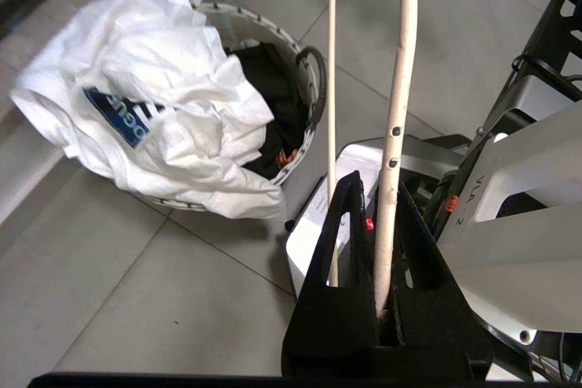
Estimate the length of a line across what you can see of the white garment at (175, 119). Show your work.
Real size ≈ 27.5 cm
Opposite edges: (115, 182), (236, 57)
Size in the image = √((236 − 115)² + (182 − 57)²) = 174 px
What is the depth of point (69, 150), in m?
0.500
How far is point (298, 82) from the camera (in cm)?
66.7
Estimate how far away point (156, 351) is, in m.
0.832
